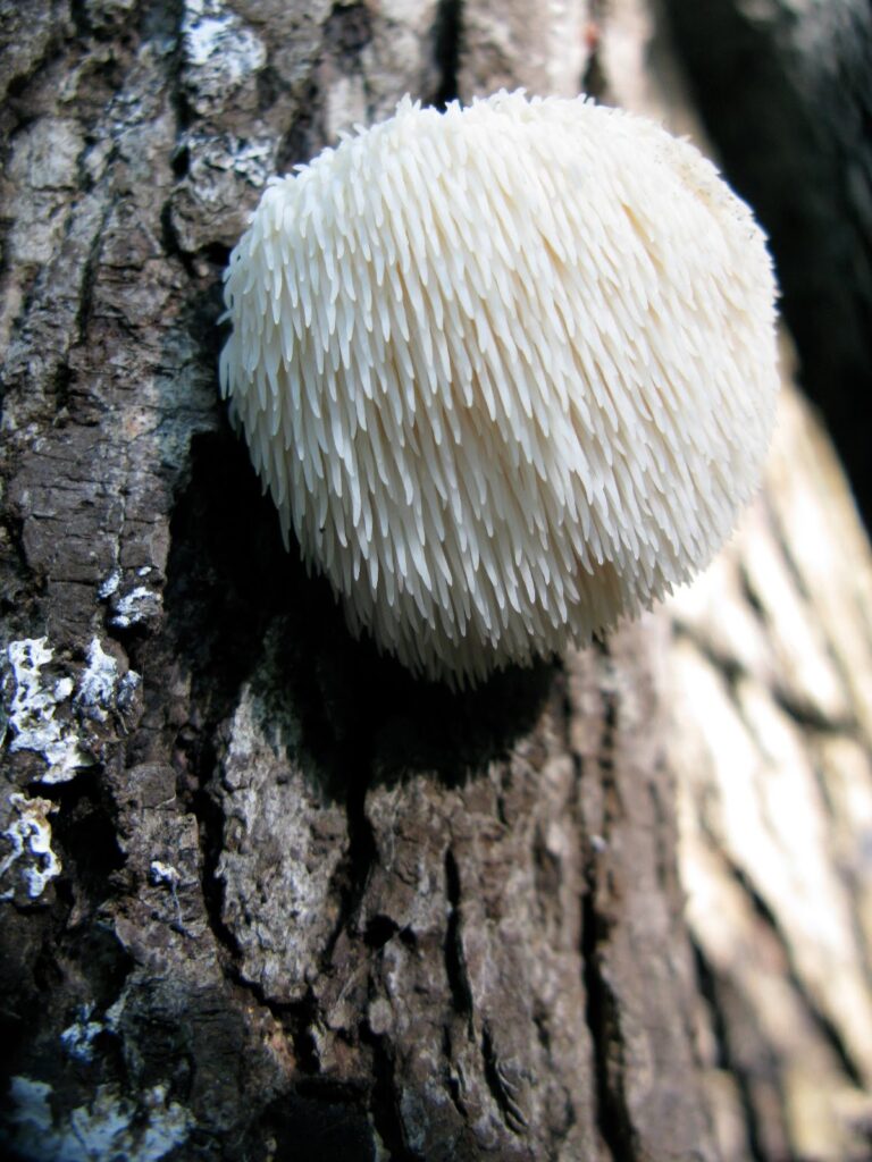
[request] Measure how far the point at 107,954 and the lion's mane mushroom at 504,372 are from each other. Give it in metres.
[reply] 0.134m
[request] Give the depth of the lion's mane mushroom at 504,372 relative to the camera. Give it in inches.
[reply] 9.3in
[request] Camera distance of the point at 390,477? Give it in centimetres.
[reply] 24.4cm
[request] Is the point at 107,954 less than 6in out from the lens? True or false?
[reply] False
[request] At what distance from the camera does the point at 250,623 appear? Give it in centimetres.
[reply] 26.8cm
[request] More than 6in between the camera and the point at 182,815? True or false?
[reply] True
